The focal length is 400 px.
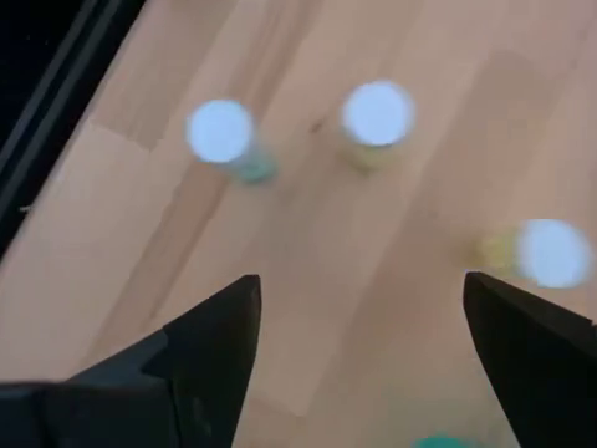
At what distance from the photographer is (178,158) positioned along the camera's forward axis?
0.756 ft

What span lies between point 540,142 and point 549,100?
0.025m

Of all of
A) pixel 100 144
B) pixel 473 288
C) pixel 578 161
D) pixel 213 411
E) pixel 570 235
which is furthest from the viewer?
pixel 100 144

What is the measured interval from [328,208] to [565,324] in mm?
156

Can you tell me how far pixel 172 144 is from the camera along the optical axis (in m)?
0.231

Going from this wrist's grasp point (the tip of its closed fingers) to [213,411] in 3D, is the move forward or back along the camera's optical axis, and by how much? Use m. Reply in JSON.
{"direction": "back", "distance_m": 0.033}

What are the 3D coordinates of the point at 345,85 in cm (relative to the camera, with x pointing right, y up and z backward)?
(2.7, 7.8, -22.4)

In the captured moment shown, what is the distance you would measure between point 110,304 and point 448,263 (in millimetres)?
186

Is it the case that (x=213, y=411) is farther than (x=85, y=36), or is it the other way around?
(x=85, y=36)

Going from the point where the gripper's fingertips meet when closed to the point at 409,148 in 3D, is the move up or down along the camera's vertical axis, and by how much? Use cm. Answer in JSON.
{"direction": "up", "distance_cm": 6.0}

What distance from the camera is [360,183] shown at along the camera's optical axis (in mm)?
219

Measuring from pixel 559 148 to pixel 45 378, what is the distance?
1.009 feet

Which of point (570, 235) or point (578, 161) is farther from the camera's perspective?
point (578, 161)

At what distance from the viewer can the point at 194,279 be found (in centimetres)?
22.5

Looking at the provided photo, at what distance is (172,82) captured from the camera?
0.234m

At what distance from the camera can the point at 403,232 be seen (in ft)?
0.704

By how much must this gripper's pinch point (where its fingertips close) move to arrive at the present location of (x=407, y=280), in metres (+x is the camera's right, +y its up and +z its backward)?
(0.040, -0.012, -0.104)

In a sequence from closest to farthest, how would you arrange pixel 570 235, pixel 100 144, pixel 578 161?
pixel 570 235
pixel 578 161
pixel 100 144

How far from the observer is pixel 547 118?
21.1cm

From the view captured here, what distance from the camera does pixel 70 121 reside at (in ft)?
0.781

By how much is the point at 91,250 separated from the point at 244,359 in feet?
0.573

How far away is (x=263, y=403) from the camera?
216mm

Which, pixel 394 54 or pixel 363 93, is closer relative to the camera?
pixel 363 93

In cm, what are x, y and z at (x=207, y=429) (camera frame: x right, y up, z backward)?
(-1.6, -3.7, -7.3)

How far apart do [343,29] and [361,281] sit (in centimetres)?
14.2

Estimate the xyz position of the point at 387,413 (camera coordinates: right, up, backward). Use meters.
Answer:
(0.047, -0.100, -0.208)

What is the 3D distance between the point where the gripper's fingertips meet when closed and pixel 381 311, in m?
0.111
